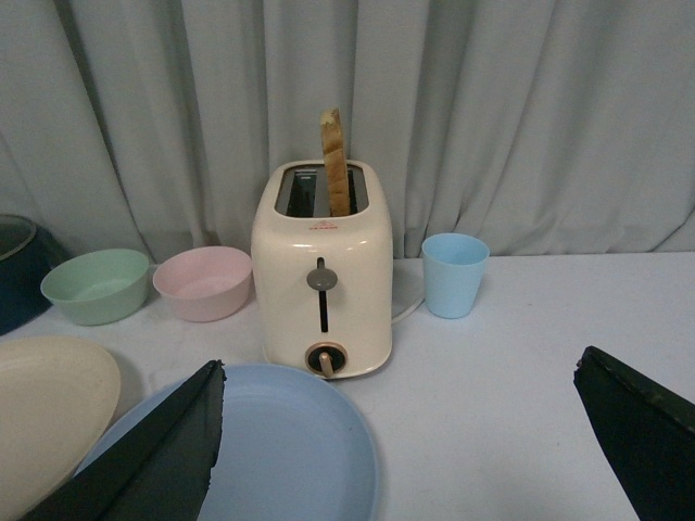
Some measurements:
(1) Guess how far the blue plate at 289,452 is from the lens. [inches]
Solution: 14.4
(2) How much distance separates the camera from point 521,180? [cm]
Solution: 56.2
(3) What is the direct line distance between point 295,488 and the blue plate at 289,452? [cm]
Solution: 3.4
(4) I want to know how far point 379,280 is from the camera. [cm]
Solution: 38.4
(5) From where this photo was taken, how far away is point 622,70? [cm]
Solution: 48.3
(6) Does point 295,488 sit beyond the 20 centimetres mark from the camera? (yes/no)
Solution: yes
